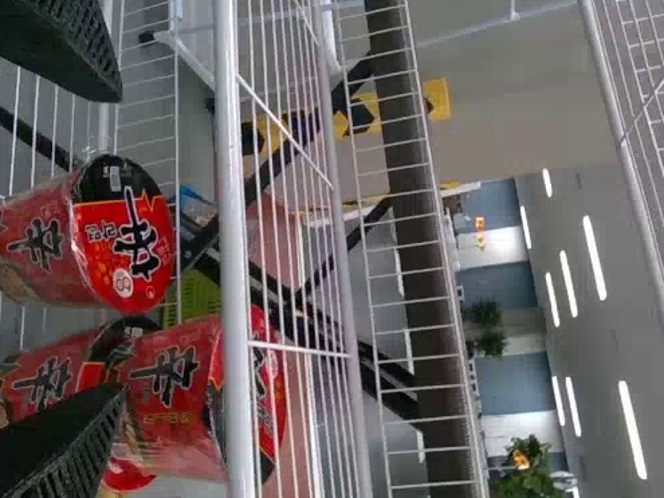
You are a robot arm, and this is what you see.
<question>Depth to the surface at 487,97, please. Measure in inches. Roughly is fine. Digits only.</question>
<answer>64</answer>
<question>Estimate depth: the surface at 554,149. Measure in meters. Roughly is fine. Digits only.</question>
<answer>2.04</answer>
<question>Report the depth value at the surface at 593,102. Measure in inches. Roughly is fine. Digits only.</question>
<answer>67</answer>
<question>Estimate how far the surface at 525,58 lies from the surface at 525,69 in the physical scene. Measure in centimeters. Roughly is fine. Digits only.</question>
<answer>4</answer>
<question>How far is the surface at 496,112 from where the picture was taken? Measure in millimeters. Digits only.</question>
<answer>1719</answer>
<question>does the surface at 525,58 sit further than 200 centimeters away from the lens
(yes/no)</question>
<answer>no</answer>
